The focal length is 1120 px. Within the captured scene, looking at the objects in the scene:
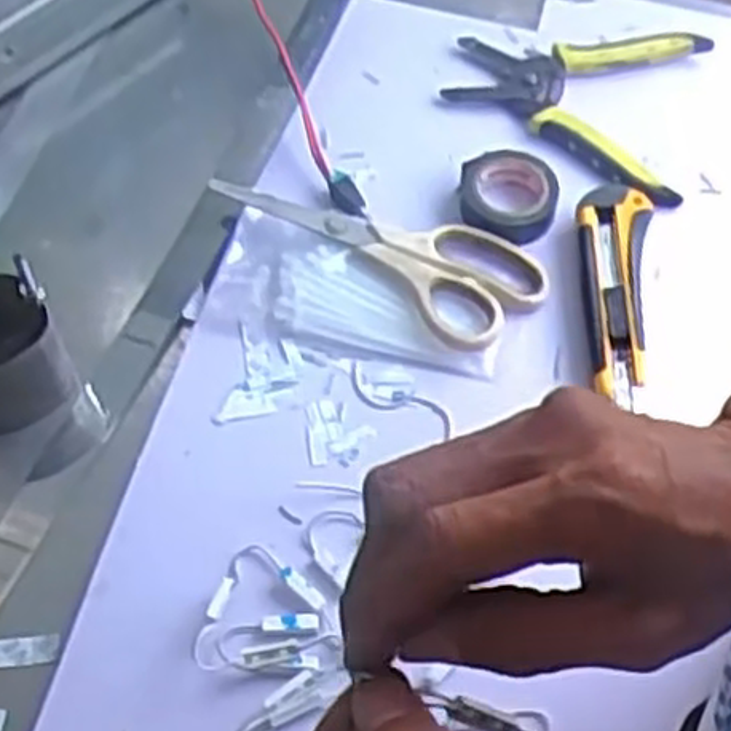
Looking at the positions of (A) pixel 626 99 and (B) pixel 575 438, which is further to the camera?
(A) pixel 626 99

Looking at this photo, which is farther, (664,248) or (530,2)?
(530,2)

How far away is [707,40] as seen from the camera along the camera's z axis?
0.726m

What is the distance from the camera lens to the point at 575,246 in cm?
64.4

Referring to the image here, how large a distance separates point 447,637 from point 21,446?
36.5 cm

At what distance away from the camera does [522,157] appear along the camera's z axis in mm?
663

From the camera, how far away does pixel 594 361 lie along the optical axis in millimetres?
593

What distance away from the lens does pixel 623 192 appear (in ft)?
2.091

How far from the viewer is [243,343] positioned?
61.0 centimetres

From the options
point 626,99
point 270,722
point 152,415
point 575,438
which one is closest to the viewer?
point 575,438

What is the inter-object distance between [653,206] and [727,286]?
0.063 metres

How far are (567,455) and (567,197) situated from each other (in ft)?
1.302

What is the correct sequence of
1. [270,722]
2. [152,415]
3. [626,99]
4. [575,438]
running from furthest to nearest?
1. [626,99]
2. [152,415]
3. [270,722]
4. [575,438]

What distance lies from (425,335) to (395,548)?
321 millimetres

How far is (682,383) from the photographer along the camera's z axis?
1.922 feet

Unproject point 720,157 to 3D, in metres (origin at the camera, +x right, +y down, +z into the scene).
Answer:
(0.217, -0.127, 0.677)

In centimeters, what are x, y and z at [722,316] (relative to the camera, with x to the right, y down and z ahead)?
(19.9, -2.7, 61.1)

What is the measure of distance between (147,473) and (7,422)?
0.080 meters

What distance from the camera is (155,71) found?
2.494 ft

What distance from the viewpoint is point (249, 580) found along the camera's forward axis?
531 millimetres

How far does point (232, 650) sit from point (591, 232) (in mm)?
306

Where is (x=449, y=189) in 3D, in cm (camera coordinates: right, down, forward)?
(5.1, -10.3, 67.0)

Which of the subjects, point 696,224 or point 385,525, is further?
point 696,224
